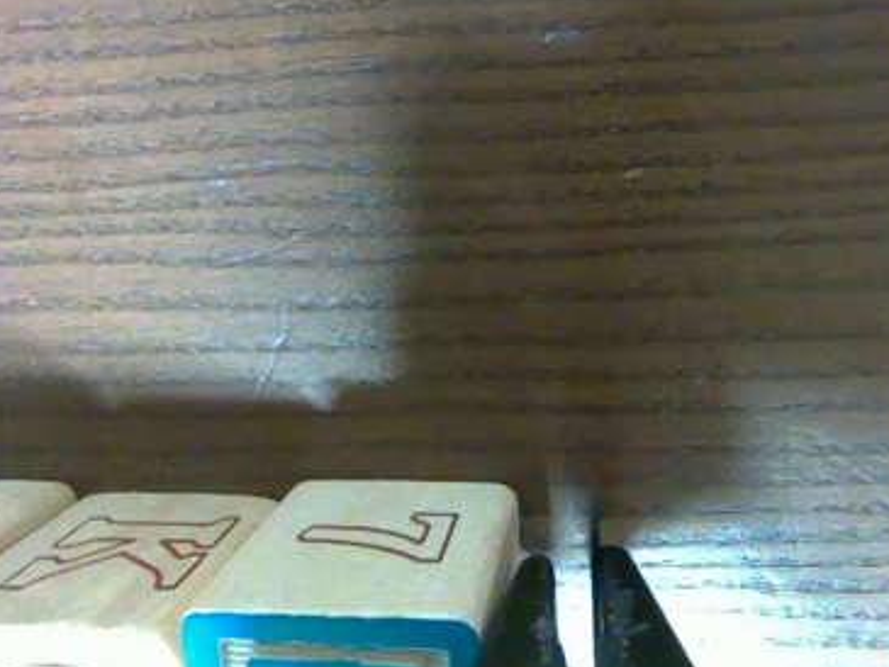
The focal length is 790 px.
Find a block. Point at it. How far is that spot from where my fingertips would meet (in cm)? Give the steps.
Where the fingertips would meet: at (556, 623), depth ≈ 9.5 cm
Block: at (334, 619), depth ≈ 7.4 cm
Forward = object depth − fingertip depth = 7.4 − 9.5 = -2.1 cm
Right of the fingertips ≈ -2.1 cm
Down from the fingertips ≈ -0.8 cm
Distance = √(forward² + right² + down²) = √((-2.1)² + (-2.1)² + (-0.8)²) = 3.1 cm
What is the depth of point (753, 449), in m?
0.10
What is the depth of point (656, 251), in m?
0.09
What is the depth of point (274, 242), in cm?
9.5
